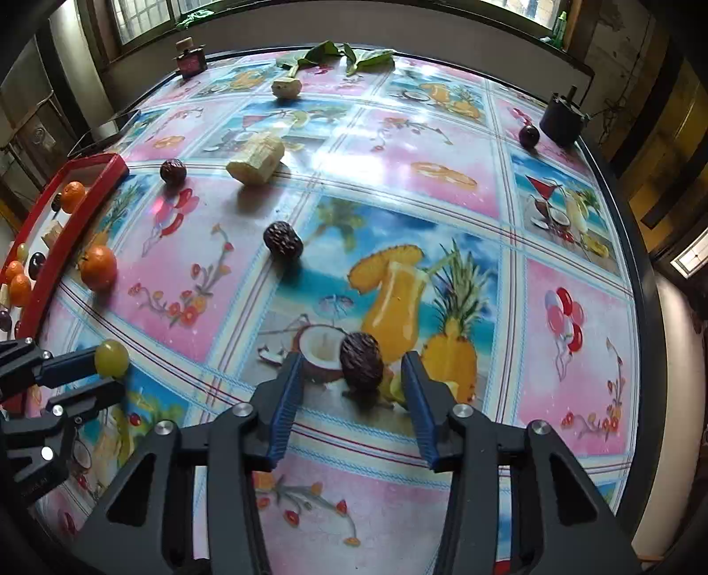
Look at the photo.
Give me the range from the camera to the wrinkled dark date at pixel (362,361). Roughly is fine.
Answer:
117 millimetres.
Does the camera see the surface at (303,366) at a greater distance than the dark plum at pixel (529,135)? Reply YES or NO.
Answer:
NO.
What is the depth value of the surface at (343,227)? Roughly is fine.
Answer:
162 millimetres.
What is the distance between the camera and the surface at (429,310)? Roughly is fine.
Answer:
140 millimetres.
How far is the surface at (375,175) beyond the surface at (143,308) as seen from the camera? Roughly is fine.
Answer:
46 millimetres.
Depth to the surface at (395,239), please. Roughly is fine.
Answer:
158 millimetres.
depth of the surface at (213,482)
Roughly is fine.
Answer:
46 millimetres.
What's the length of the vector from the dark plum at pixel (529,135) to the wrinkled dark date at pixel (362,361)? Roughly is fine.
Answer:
283 millimetres.
